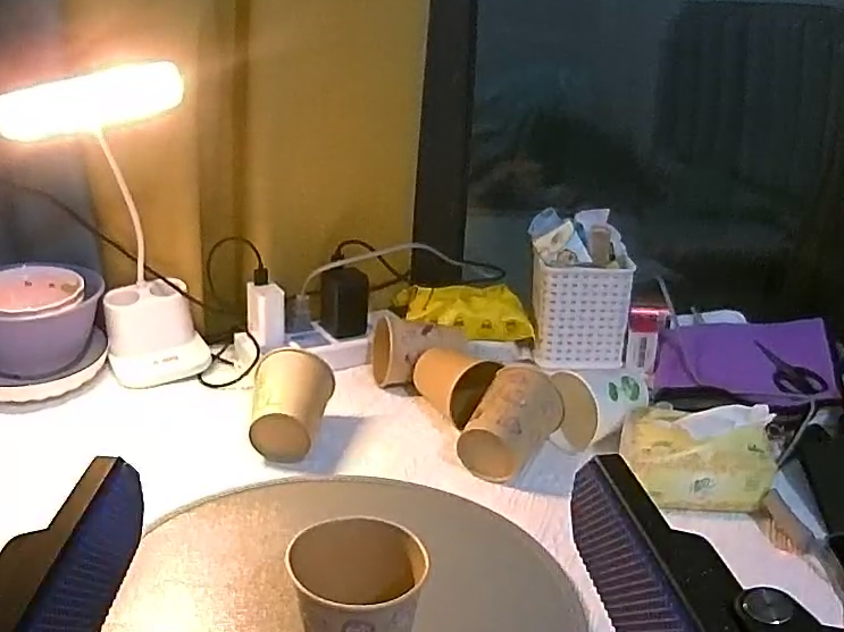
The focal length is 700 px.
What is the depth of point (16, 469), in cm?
52.4
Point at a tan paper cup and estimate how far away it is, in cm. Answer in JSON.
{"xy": [353, 570], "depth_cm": 36.9}
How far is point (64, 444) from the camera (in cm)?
56.7
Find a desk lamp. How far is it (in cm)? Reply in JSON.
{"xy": [151, 338], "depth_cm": 71.1}
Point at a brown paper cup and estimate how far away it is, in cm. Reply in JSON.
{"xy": [524, 405], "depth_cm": 54.6}
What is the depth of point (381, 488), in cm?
53.4
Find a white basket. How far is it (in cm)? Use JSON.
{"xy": [581, 303], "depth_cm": 70.2}
